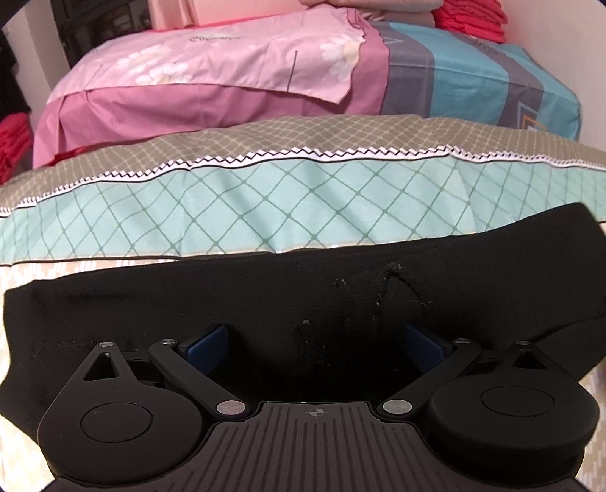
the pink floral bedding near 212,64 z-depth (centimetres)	53.1
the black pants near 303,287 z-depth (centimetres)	14.6
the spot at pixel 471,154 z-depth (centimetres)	24.6
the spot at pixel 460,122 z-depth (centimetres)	28.3
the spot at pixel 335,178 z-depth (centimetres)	23.1
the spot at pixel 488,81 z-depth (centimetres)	55.9
